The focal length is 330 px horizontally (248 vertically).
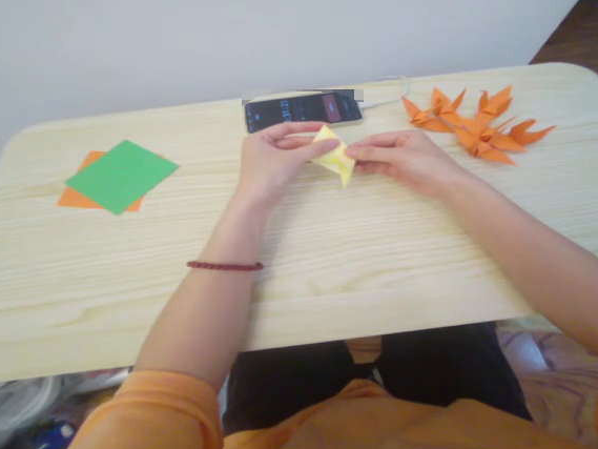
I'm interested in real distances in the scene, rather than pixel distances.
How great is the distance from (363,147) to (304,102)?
0.152 meters

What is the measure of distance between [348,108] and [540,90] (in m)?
0.257

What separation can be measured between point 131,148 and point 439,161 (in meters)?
0.362

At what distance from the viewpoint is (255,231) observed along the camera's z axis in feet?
0.988

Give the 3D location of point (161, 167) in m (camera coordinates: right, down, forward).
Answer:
(-0.165, -0.093, 0.406)

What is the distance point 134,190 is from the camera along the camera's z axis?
1.302 ft

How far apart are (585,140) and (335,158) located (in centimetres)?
30.1

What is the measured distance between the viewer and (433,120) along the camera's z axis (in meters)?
0.382

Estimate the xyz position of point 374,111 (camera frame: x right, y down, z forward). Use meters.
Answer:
(0.096, -0.191, 0.402)

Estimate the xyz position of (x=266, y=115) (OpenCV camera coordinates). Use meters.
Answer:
(-0.041, -0.185, 0.411)

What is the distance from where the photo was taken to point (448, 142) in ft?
1.224

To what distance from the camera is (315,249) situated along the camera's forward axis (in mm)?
343

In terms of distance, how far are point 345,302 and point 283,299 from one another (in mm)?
59

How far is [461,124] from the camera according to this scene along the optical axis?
0.367 meters

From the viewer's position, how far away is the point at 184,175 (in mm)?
398

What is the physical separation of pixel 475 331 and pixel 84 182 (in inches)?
21.20

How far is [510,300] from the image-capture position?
0.303m

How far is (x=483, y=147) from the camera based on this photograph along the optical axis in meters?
0.355
